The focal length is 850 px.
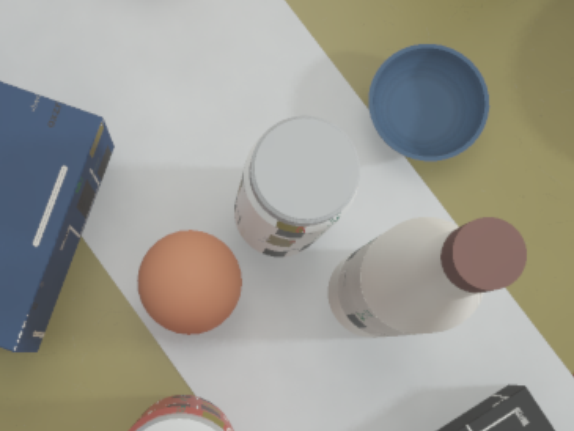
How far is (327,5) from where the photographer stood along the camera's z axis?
0.615 m

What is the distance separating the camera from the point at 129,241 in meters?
0.573

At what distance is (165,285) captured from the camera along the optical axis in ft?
1.668

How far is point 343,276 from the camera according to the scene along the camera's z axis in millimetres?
525

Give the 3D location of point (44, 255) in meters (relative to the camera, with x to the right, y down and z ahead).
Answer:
(-0.143, 0.023, 0.491)

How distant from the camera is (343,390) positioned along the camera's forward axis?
22.55 inches

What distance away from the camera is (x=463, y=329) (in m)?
0.588

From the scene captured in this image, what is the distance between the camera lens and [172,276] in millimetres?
508

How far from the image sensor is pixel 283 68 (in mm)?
604

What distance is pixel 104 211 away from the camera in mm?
575
